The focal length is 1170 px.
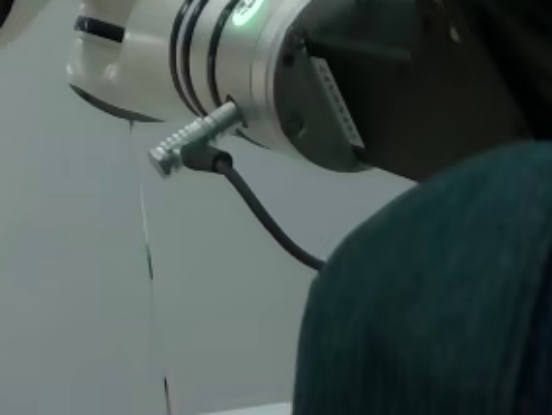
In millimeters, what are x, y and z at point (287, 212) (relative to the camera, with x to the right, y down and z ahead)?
(15, 6, 1468)

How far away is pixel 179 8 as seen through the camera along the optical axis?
0.429 metres

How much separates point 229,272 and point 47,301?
0.783 feet

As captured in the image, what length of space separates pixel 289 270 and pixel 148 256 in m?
0.181

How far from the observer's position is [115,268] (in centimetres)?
149.0

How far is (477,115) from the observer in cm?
31.8

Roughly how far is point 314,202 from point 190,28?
105.2 centimetres

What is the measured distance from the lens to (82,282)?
4.888ft

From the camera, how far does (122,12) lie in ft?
1.571

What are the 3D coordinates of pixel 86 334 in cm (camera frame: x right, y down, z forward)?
(-24.6, 16.4, 149.9)

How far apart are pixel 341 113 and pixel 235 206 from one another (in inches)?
43.63

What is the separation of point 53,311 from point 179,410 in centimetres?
21.0

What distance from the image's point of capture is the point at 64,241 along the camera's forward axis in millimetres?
1480

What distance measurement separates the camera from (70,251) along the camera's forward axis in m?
1.483

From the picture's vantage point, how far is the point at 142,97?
46.8 centimetres

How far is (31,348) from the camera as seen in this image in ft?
4.912

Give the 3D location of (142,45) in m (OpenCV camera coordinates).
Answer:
(-0.051, -0.061, 0.448)
